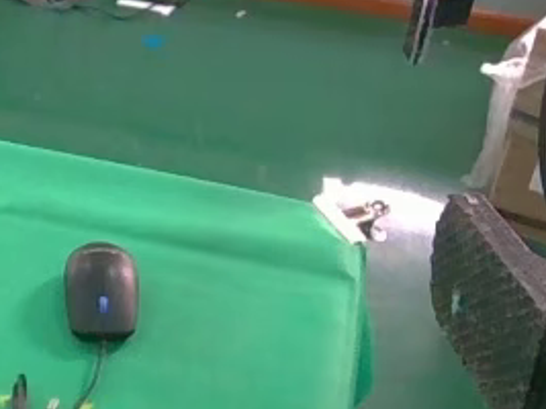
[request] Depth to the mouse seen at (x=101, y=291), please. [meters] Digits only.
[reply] 0.69
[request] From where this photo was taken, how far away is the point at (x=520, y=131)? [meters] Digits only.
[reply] 2.08
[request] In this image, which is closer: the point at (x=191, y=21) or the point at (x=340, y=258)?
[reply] point at (x=340, y=258)
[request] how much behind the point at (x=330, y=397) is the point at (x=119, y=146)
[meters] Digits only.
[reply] 1.84
